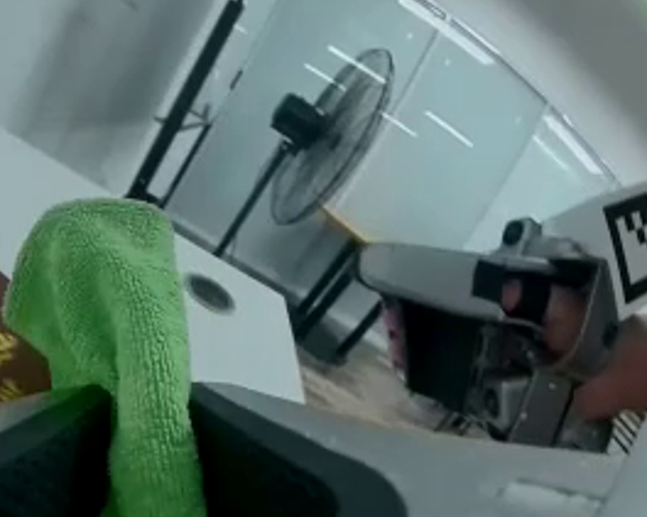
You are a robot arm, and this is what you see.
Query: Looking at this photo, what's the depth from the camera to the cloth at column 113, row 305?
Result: 8.9 cm
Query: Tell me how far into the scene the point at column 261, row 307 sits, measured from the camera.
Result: 46.4 cm
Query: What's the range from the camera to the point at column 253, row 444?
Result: 7.7 cm
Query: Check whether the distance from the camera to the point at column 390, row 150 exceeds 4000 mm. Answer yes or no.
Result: No
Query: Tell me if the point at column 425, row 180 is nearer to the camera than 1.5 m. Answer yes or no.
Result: No
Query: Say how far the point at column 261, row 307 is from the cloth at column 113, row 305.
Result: 37.9 cm
